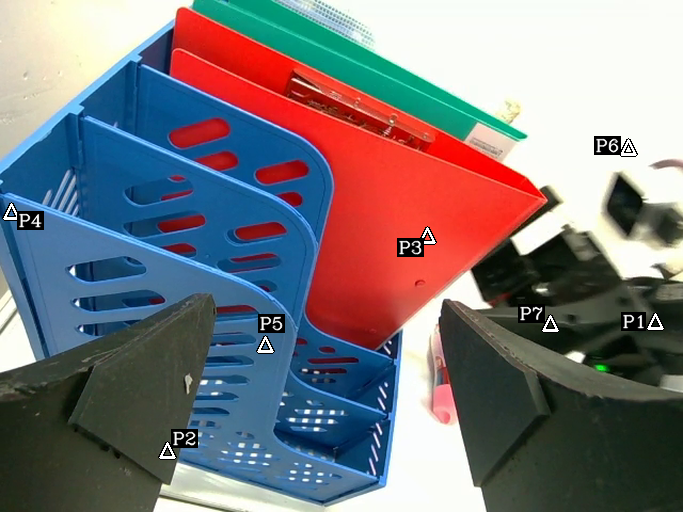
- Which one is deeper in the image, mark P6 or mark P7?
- Given mark P7 and mark P6, the farther one from the lens is mark P6.
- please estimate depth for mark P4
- The depth at mark P4 is 14.2 cm.
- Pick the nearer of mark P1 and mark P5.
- Weighing mark P1 against mark P5 for camera distance, the nearer is mark P5.
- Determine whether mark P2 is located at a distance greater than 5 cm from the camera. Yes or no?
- yes
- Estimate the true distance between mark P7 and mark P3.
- In the real scene, mark P7 and mark P3 are separated by 9.8 cm, point to point.
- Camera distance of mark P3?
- In camera coordinates, mark P3 has a depth of 28.8 cm.
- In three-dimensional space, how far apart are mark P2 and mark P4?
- A string stretched from mark P2 to mark P4 would measure 9.9 cm.
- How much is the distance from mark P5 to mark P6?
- As the crow flies, mark P5 to mark P6 is 88.2 cm.
